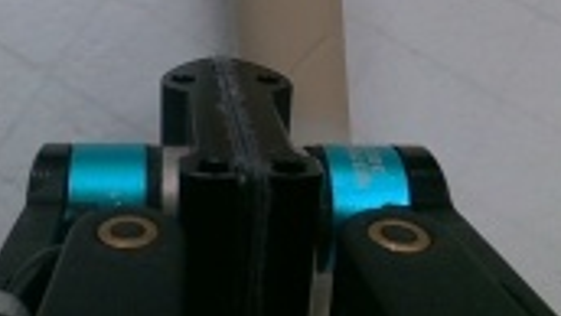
> How far does the camera sit from the spot at pixel (399, 272)? I need it in inches. Round it. Number only.
3
> From the camera, how far is the spot at pixel (17, 148)? I need it in inches. Round it. Number only.
5
> I need to know which of the spot at pixel (233, 161) and the spot at pixel (393, 79) is farther from the camera.
spot at pixel (393, 79)
> Work out whether the spot at pixel (288, 232) or the spot at pixel (471, 193) is the more distant one.
spot at pixel (471, 193)
> How far into the scene is the spot at pixel (497, 99), counting from the camera? I need it in inches. Round it. Number only.
5
> Straight-line distance, the spot at pixel (233, 161) to the spot at pixel (17, 148)? I need it in inches. Round it. Number only.
2
